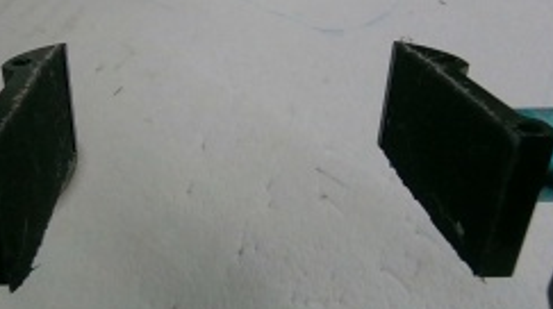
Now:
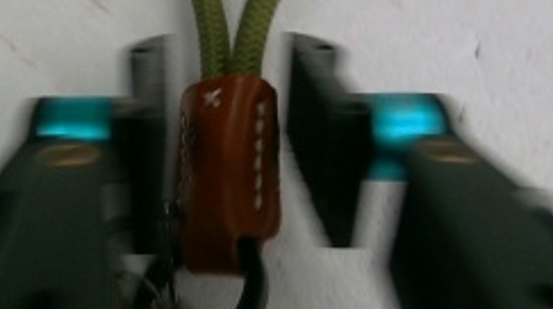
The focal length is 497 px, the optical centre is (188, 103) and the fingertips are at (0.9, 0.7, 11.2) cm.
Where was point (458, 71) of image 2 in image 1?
[188, 160]
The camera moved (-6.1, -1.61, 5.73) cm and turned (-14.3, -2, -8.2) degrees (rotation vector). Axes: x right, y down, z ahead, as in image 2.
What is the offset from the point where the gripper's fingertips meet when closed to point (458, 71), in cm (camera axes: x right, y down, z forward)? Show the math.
In image 1: (188, 160)
Lens distortion: small
Without the rotation = (188, 160) rotated by (14.3, 2, 8.2) degrees = (206, 36)
Disparity in x = 206 - 458 = -252 px
Pixels from centre = 206 - 188 = 18 px
Depth = (focal length * move right - pixels from centre * move ahead) / disparity = (497 * (-6.1) - 18 * 5.73) / (-252) = (-3031.7 - 103.14) / (-252) = -3134.84 / (-252) = 12.4 cm
Right of the camera = (x - centre x) * depth / focal length = (458 - 188) * 12.4 / 497 = 6.7 cm
Down from the camera = (y - centre y) * depth / focal length = (71 - 103) * 12.4 / 497 = -0.8 cm
Offset = (right, down, depth) - fingertips = (6.7, -0.8, 12.4) - (0.9, 0.7, 11.2) = (5.8, -1.5, 1.2) cm
Between the fingers? no
